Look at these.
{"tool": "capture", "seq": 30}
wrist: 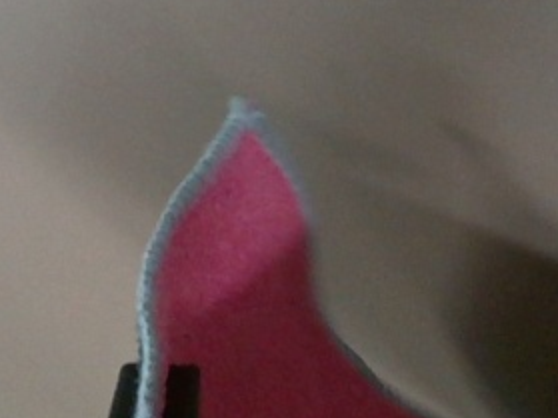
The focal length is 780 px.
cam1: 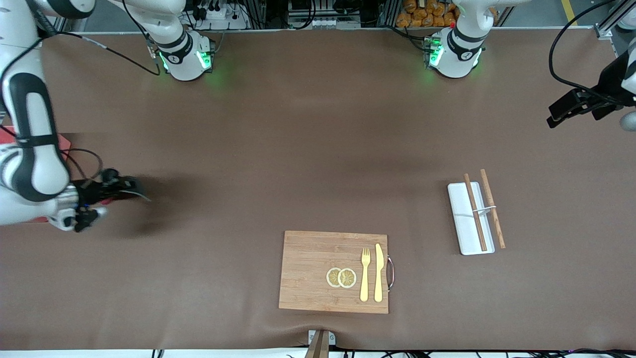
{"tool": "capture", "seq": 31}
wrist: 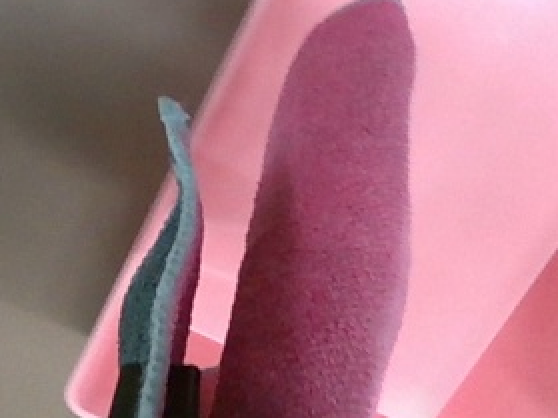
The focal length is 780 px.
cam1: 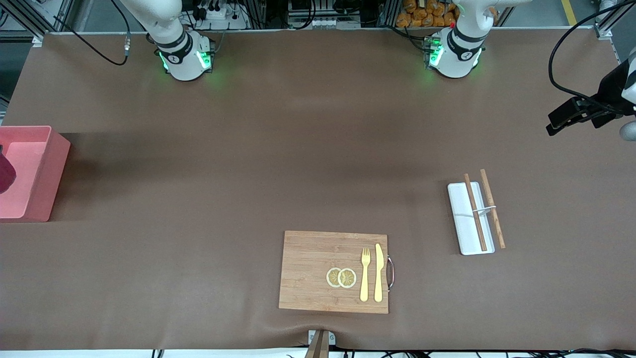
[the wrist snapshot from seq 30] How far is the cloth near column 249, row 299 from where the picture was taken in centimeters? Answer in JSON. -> {"answer_cm": 18}
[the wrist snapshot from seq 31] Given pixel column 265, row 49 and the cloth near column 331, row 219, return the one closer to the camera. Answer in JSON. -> {"answer": "cloth near column 331, row 219"}
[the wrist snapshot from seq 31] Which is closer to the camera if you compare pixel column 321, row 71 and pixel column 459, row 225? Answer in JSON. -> {"answer": "pixel column 321, row 71"}
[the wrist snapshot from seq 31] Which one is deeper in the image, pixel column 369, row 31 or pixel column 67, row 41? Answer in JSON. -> {"answer": "pixel column 67, row 41"}
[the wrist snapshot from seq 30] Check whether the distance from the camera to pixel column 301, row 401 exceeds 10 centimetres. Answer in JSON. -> {"answer": true}
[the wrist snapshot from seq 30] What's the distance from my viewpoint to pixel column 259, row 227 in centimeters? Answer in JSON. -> {"answer_cm": 19}
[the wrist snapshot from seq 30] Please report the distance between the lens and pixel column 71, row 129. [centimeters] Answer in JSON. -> {"answer_cm": 29}
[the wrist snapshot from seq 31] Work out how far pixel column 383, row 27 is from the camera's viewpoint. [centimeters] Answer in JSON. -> {"answer_cm": 24}
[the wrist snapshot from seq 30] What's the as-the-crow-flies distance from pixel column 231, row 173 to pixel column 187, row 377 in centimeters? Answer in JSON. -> {"answer_cm": 5}
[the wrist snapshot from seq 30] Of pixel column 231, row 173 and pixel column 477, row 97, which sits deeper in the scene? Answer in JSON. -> {"answer": "pixel column 477, row 97"}
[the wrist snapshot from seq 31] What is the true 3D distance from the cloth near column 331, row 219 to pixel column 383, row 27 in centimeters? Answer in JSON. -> {"answer_cm": 7}
